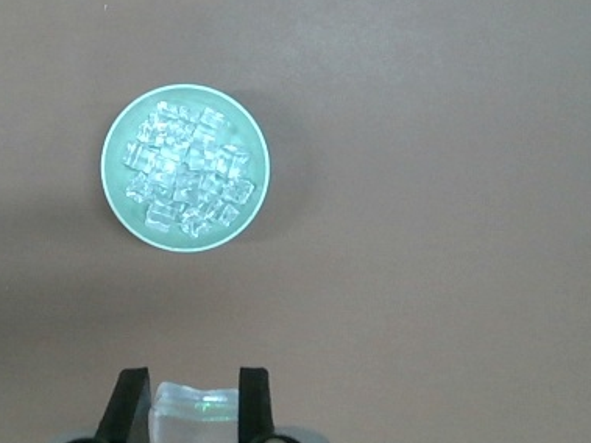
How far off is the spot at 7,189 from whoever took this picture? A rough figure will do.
51 centimetres

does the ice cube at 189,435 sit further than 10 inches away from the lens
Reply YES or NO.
NO

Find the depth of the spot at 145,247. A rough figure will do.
54 centimetres

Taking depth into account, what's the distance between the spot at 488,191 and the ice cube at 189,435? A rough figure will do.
45 centimetres

